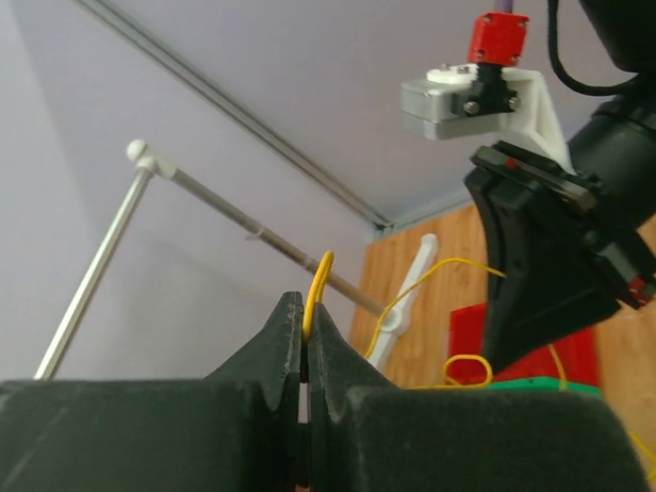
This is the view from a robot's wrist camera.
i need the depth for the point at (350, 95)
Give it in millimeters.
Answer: 858 millimeters
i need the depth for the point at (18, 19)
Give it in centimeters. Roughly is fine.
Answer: 70 centimeters
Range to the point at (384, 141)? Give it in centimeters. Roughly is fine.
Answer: 94 centimeters
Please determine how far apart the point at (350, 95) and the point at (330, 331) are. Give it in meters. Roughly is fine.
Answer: 0.81 meters
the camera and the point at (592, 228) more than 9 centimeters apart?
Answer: yep
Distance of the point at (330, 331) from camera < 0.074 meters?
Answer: nope
